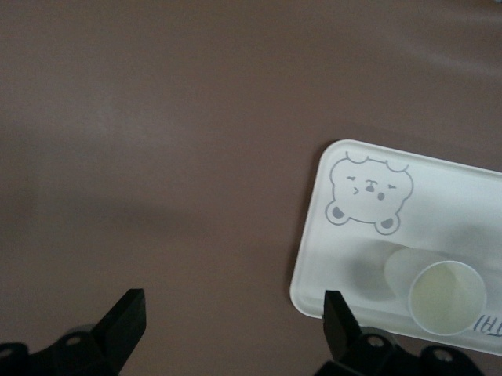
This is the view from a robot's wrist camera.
fingertips to the tray at (438, 205), full move in tool frame pls
Answer in centimetres.
23.7cm to the right / 2.6cm up / 21.1cm forward
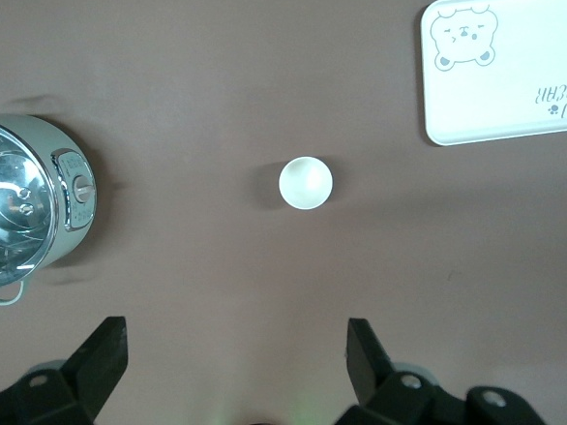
fingertips to the white cup at (306, 180), full move in tool frame pls
Answer in centimetres.
8.1cm to the right / 5.0cm up / 43.0cm forward
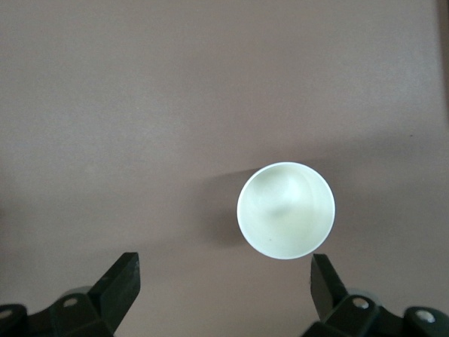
fingertips to the white cup at (285, 201), full move in tool frame pls
Answer in centimetres.
5.4cm to the right / 0.4cm up / 14.9cm forward
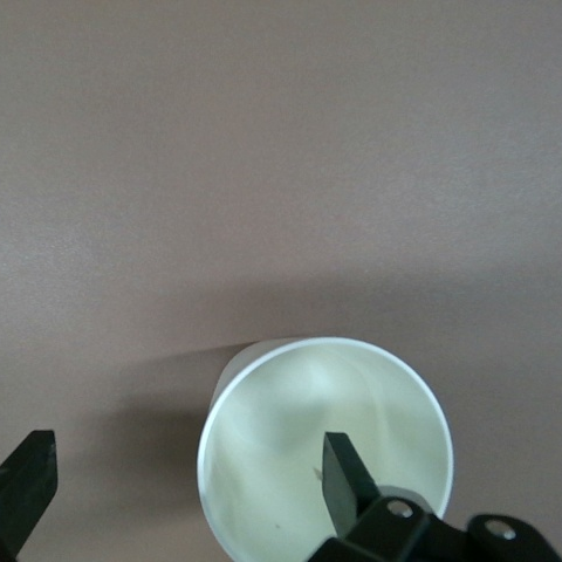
fingertips to the white cup at (286, 391), full move in tool frame pls
Answer in centimetres.
4.3cm to the right / 0.7cm up / 5.3cm forward
